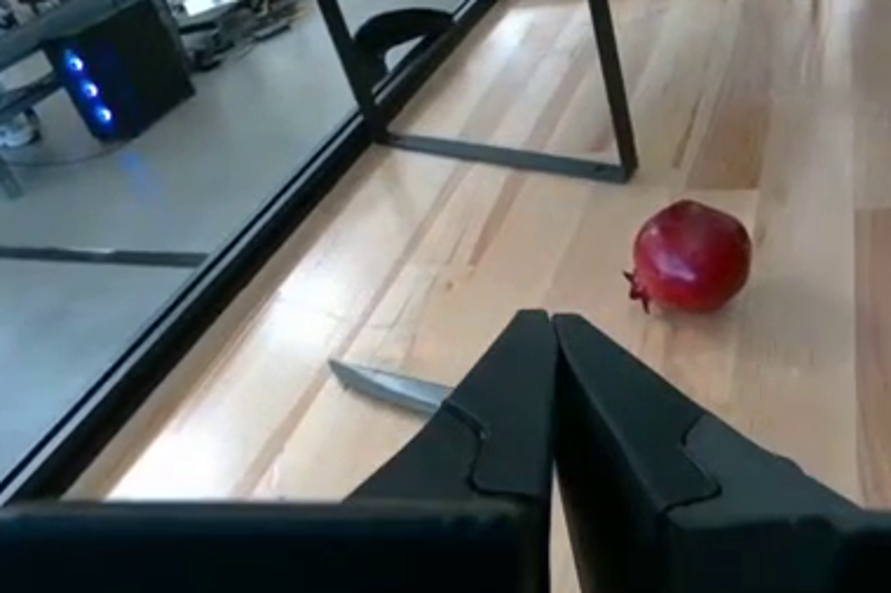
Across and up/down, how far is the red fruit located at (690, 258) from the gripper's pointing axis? 7.3 centimeters to the right, then 6.0 centimeters down
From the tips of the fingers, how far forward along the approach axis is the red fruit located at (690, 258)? approximately 18.7 centimeters
